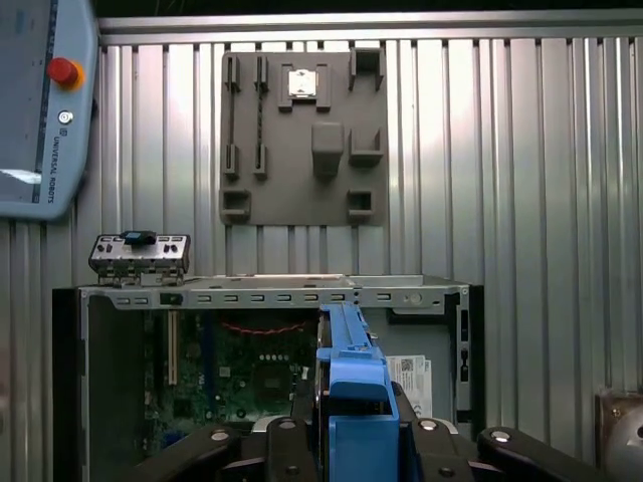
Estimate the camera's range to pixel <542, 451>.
3.9 inches.
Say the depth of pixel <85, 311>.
13.1 inches.
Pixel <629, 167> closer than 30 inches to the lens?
Yes.
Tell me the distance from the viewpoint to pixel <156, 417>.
18.8 inches.
